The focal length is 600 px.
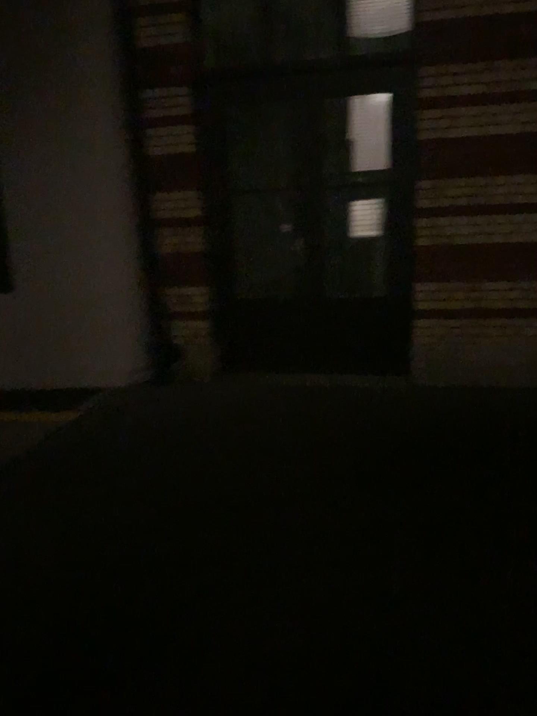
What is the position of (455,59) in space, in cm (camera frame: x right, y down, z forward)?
(134, -207, 426)

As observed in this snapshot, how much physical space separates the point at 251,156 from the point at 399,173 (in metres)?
1.22

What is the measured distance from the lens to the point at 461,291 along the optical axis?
15.1 ft

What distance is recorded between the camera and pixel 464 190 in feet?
14.5

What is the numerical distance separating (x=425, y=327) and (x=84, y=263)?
2815mm

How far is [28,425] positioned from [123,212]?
1848 mm

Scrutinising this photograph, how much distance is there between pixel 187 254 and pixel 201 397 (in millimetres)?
1211

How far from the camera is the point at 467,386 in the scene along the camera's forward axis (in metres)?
4.65

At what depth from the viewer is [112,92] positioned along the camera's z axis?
466cm

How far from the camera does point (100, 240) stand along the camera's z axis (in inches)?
194

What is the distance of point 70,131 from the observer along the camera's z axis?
15.5 ft

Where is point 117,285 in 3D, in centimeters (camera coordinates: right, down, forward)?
(-125, -54, 500)

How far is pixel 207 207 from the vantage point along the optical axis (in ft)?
16.3

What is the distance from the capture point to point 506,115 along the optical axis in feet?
13.9

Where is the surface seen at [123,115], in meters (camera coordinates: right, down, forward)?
(-1.14, -1.85, 4.71)

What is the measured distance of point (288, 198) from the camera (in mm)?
4977
